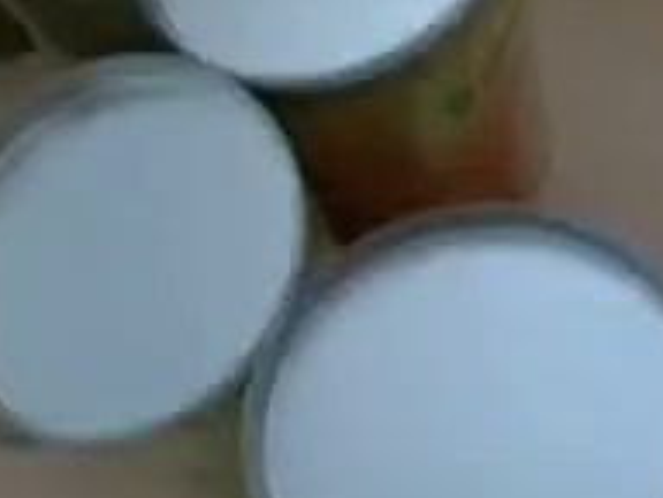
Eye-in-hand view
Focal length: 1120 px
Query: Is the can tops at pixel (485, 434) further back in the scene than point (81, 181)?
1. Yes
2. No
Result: 2
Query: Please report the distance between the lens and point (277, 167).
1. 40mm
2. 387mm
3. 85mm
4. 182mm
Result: 4
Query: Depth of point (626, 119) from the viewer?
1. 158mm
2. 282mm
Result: 2
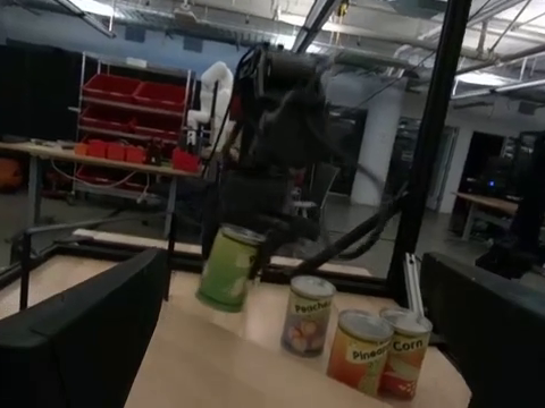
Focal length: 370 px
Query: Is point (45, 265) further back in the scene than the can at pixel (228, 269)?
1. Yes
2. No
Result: 1
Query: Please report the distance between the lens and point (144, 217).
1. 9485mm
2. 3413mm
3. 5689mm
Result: 2
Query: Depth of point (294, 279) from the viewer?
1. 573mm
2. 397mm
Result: 1
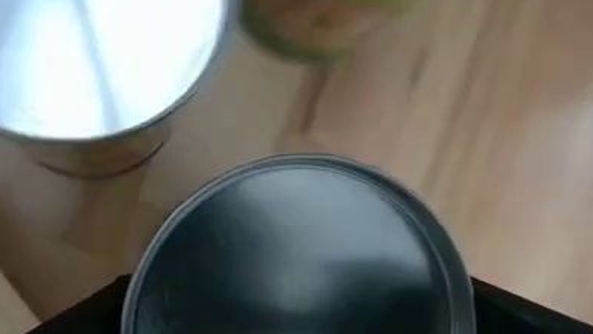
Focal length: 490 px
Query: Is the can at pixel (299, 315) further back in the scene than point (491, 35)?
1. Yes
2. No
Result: 2
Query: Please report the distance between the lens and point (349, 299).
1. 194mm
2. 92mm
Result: 2
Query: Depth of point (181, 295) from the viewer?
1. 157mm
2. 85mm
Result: 2
